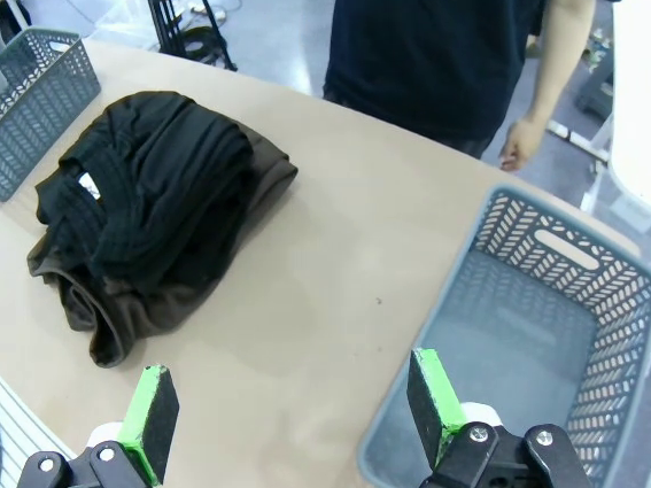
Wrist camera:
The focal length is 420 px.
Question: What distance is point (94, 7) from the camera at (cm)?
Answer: 215.5 centimetres

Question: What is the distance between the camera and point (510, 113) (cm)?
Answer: 180.9 centimetres

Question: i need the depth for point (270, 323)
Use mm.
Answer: 462 millimetres

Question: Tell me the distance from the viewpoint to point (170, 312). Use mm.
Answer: 440 millimetres

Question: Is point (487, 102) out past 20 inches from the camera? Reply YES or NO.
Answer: YES

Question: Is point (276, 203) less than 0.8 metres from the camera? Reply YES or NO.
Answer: YES

